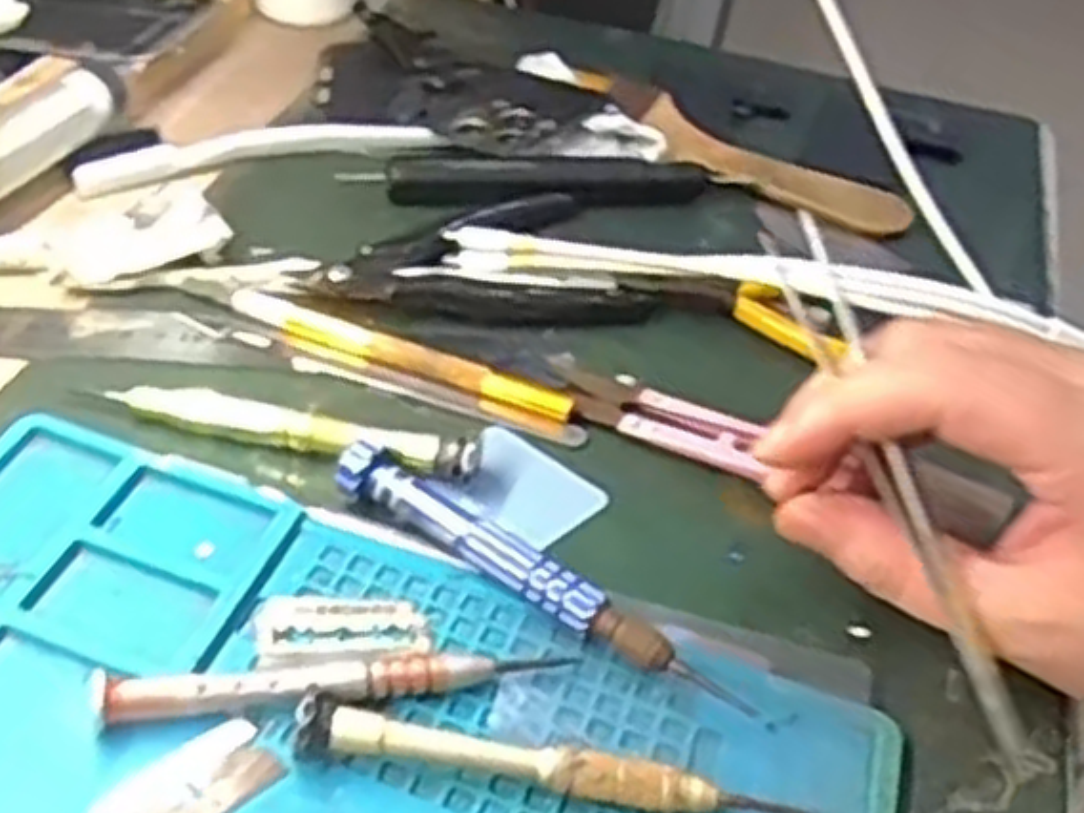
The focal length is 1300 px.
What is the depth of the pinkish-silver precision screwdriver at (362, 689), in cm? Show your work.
Edge pixels: (93, 699), (570, 664)
Actual size parallel to the image plane ~ 11.1 cm
Size in the image = sqrt((570 - 93)**2 + (699 - 664)**2) = 478 px
Distance from the camera = focal length * actual size / size in the image = 1300 * 11.1 / 478 = 30.2 cm
